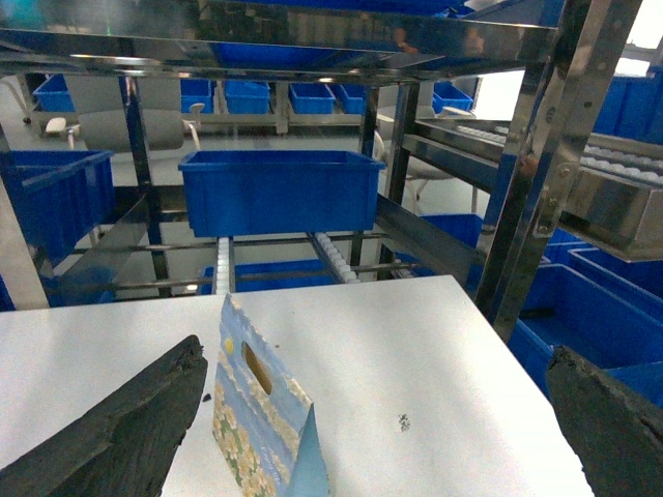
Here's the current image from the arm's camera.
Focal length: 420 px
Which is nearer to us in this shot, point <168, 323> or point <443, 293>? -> point <168, 323>
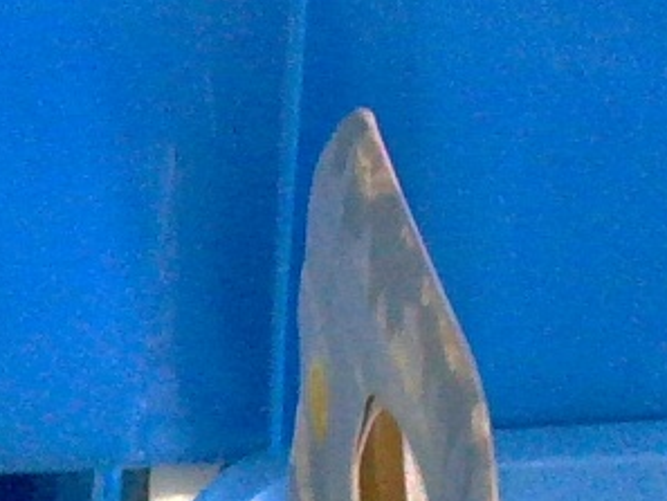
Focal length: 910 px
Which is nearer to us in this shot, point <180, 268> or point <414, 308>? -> point <414, 308>
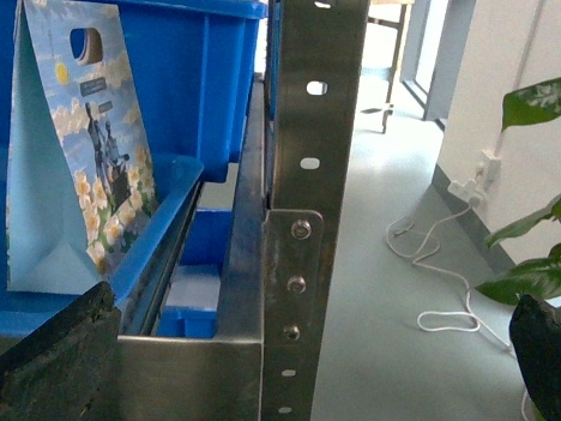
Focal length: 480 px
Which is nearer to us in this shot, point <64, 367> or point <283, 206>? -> point <64, 367>
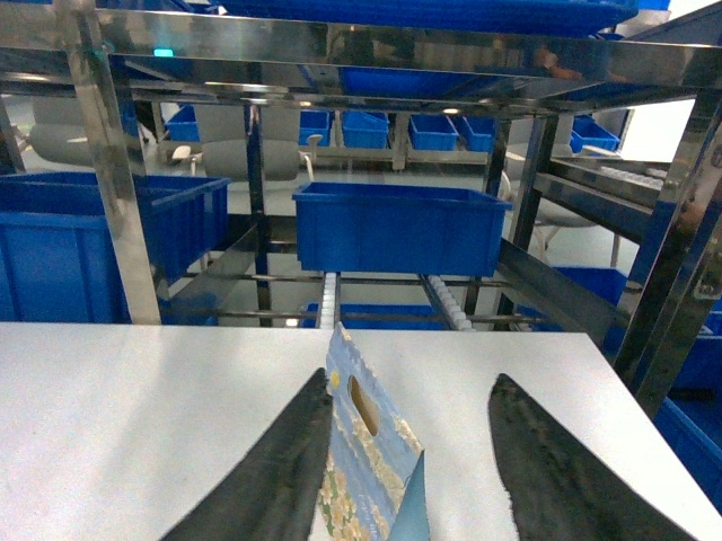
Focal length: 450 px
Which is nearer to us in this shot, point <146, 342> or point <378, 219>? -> point <146, 342>
